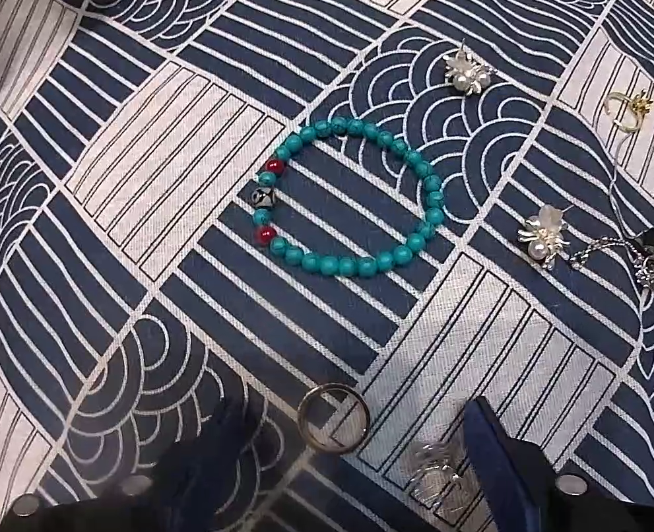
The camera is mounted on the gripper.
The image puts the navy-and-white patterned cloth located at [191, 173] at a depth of 5.6 inches.
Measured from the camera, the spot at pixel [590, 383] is 4.4 inches away.
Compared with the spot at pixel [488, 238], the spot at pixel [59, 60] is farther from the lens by 1.4 inches.
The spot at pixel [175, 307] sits 5.1 inches from the camera.
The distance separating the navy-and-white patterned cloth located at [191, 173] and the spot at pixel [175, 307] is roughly 1.9 inches.
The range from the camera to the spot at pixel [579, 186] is 5.1 inches.
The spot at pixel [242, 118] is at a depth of 5.7 inches.
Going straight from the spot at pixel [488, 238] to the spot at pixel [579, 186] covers 1.8 inches.
